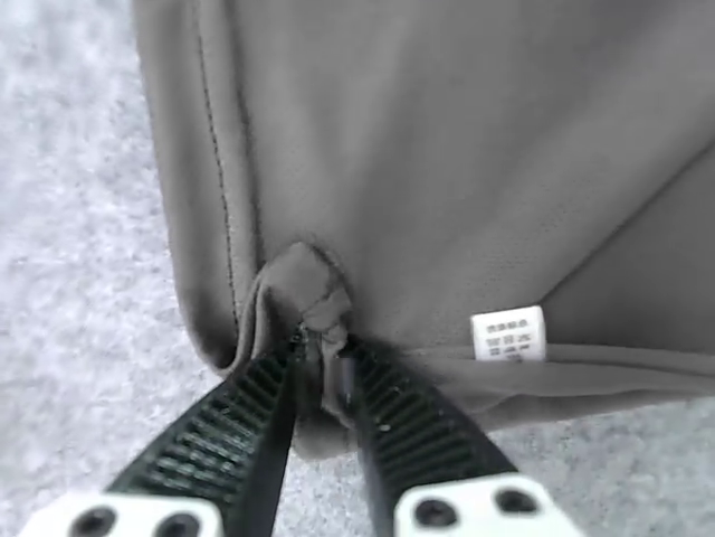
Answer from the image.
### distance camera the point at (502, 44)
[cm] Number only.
10.1

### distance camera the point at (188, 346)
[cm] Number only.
12.6

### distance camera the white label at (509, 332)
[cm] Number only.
11.9

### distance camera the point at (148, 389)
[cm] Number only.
13.0

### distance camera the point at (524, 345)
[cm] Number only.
11.9

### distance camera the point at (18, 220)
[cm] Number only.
11.6

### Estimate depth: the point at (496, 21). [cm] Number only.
9.9

